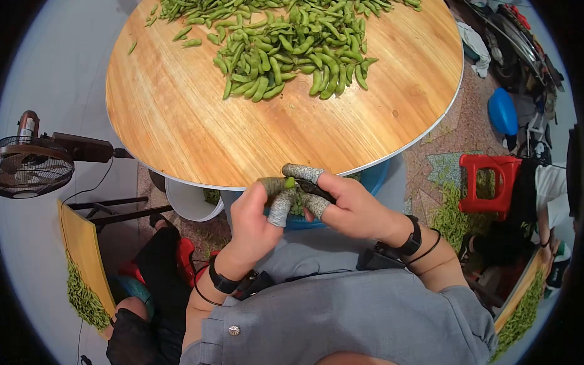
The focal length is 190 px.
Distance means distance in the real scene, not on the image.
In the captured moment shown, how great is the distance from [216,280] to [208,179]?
166 millimetres

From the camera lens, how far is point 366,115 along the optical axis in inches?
11.09

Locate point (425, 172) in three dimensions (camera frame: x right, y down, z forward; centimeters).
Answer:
(84.3, -5.5, 100.9)

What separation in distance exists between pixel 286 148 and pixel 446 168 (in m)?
1.244

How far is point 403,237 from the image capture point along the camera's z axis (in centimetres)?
21.7

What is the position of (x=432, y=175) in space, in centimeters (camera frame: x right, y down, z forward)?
(91.0, -3.6, 100.4)

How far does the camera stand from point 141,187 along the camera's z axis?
46.02 inches

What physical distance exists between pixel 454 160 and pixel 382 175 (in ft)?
3.535

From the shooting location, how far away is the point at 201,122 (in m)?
0.303

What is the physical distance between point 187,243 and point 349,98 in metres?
1.253

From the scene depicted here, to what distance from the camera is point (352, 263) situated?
0.287 meters

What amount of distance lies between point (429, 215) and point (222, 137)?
125.4 cm

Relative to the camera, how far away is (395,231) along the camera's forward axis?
21.1 cm

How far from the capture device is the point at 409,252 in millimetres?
232

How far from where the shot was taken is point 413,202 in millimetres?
1013

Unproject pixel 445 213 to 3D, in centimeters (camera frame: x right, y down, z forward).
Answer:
(101.8, 21.5, 96.4)

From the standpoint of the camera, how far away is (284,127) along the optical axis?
0.293m

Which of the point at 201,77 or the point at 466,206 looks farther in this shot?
the point at 466,206

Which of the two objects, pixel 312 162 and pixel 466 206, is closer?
pixel 312 162

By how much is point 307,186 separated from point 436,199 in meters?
1.197
